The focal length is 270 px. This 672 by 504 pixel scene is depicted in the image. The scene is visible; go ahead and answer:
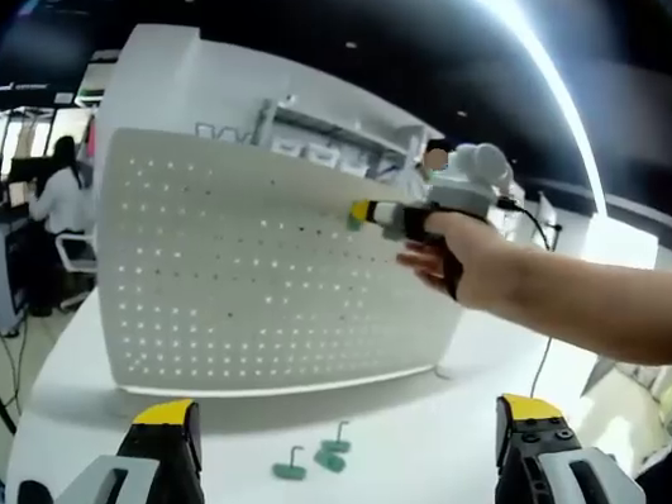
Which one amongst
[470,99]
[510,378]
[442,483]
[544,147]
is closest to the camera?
[442,483]

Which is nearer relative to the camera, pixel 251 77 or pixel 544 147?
pixel 251 77

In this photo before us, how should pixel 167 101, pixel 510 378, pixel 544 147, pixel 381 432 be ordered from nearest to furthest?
1. pixel 381 432
2. pixel 510 378
3. pixel 167 101
4. pixel 544 147

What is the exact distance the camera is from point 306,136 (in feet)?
8.697

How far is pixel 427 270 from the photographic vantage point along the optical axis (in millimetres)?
286

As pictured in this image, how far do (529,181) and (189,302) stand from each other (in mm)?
5348

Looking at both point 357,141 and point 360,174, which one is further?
point 357,141

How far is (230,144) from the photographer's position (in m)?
0.283

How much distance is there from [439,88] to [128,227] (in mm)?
3187

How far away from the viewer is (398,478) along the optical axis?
0.273 meters

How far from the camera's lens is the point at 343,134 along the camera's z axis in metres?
2.581

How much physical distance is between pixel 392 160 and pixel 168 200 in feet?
10.238

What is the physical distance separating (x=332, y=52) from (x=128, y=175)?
9.298 feet

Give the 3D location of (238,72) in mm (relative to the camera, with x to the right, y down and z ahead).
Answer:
(-1016, -1885, 2222)

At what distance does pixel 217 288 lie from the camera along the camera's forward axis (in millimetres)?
323

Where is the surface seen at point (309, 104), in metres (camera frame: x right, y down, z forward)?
(-0.301, -1.631, 2.649)

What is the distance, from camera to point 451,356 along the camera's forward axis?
2.286 feet

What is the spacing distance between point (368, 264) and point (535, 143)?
388.1 cm

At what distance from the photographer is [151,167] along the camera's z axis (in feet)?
0.808

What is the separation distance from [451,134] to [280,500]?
4141 mm

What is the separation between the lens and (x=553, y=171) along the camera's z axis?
3174mm

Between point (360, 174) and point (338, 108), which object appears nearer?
point (360, 174)

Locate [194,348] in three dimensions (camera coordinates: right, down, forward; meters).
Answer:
(-0.203, 0.132, 0.326)
